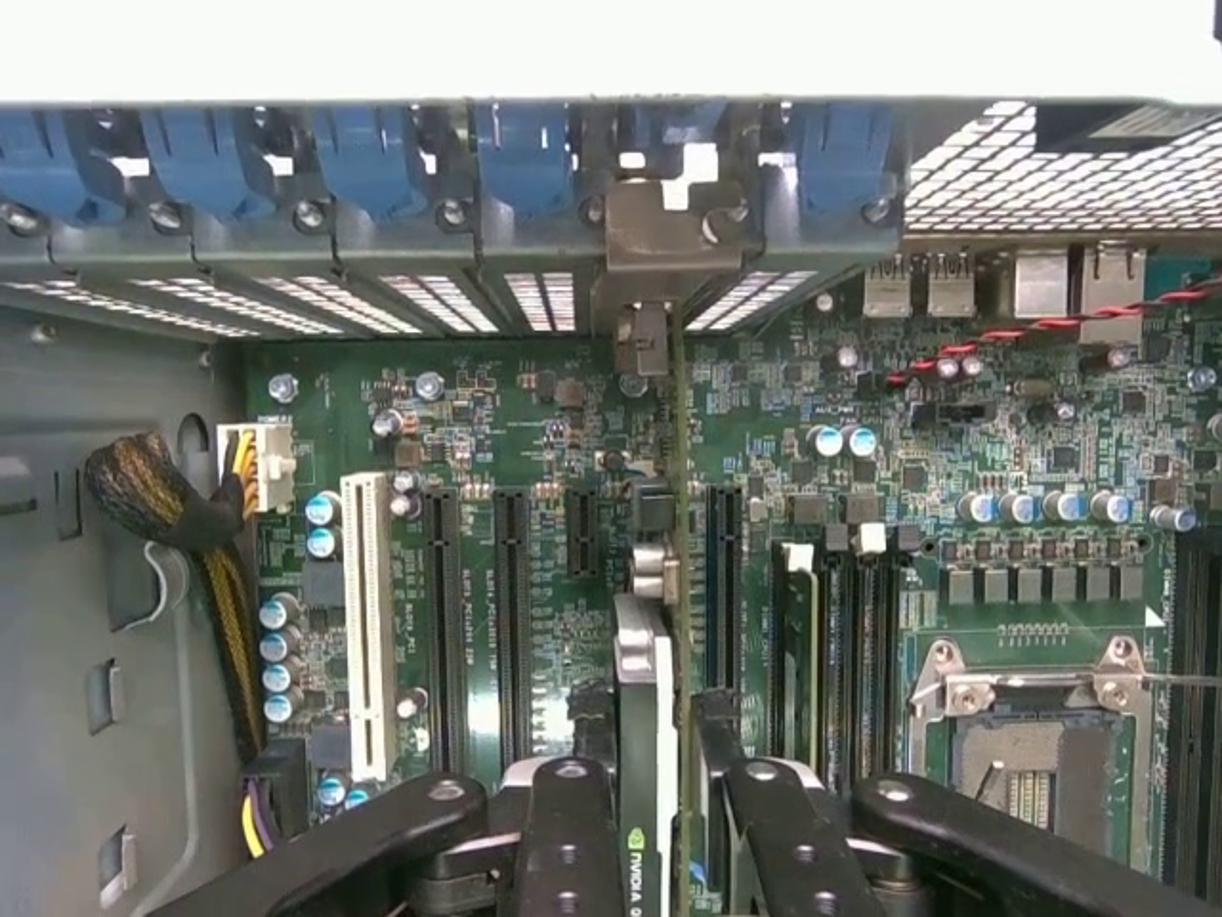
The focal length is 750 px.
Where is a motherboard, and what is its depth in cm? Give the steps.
Location: (930, 553)
Opposite edges: (258, 527), (1174, 588)
Apparent span = √((1174 - 258)² + (588 - 527)²) = 918 px
Real span ≈ 27.5 cm
Distance from the camera = focal length × real span / apparent span = 750 × 27.5 / 918 = 22.5 cm
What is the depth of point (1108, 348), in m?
0.212
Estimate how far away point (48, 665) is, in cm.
14.4
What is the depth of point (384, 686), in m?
0.212
